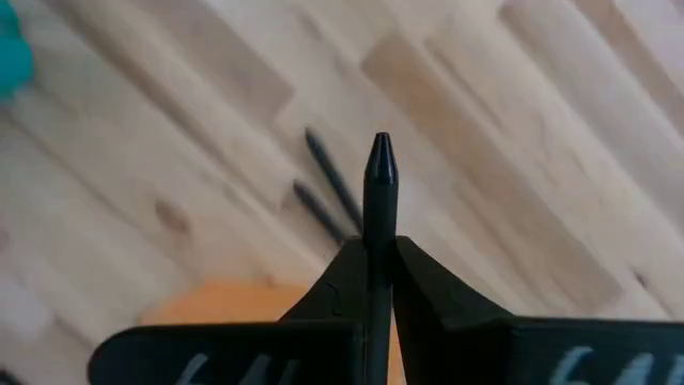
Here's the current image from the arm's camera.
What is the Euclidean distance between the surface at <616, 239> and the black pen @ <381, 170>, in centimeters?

~29.1 centimeters.

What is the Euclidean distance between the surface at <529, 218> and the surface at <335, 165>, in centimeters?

~16.3 centimeters.

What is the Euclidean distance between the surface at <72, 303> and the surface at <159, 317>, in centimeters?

~8.5 centimeters.

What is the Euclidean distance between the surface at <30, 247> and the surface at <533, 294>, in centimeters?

~44.8 centimeters.

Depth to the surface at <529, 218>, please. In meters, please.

~0.279 meters.

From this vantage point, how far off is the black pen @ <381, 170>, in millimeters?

~93 millimeters.

